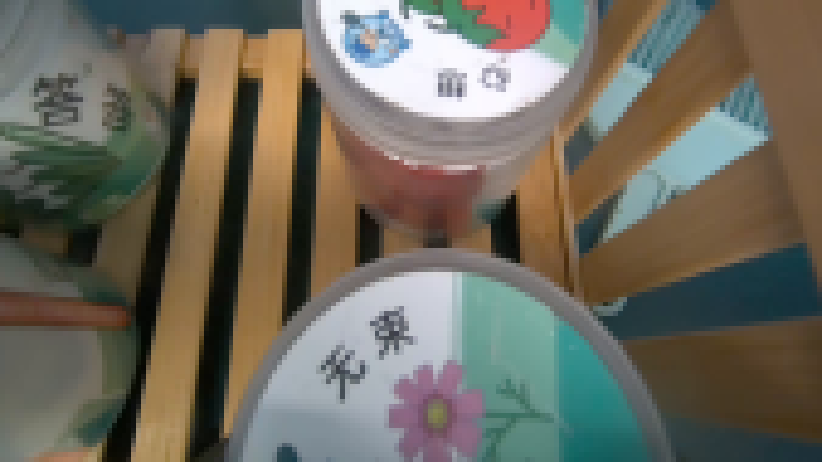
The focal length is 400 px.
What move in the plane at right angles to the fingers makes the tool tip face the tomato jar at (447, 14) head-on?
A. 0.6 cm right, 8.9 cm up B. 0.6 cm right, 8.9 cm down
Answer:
A. 0.6 cm right, 8.9 cm up
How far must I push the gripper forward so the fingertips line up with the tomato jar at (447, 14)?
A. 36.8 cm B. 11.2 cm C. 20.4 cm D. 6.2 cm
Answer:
D. 6.2 cm
